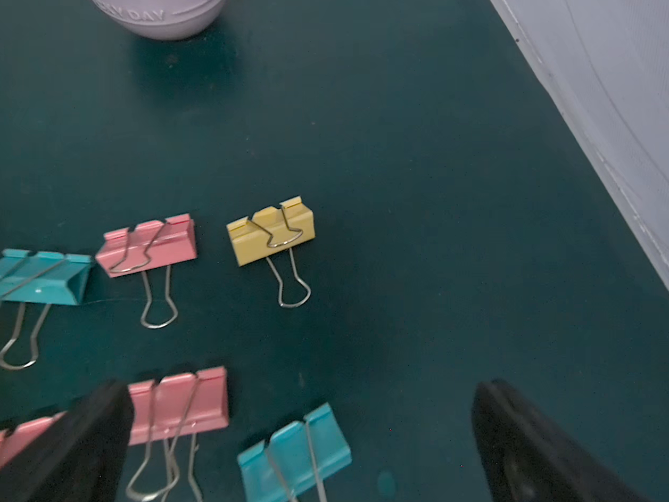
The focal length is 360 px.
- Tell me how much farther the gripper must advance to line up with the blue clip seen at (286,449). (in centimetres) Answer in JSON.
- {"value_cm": 4.5}
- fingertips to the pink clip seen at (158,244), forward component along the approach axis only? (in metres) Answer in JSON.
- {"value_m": 0.117}
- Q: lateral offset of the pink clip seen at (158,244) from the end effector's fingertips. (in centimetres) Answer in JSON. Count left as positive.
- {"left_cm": 8.3}
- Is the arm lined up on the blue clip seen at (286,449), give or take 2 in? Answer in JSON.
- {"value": false}
